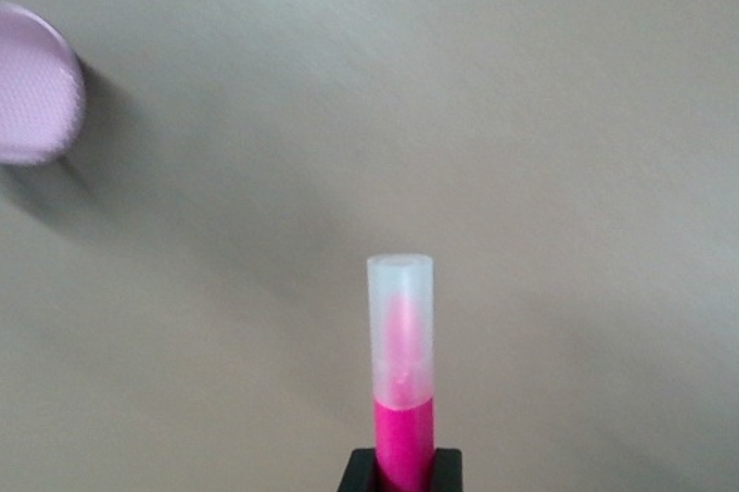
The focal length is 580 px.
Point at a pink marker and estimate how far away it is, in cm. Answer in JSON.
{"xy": [400, 279], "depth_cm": 13.2}
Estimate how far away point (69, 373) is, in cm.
34.5
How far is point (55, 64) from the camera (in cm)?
28.7
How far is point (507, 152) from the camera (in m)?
0.284
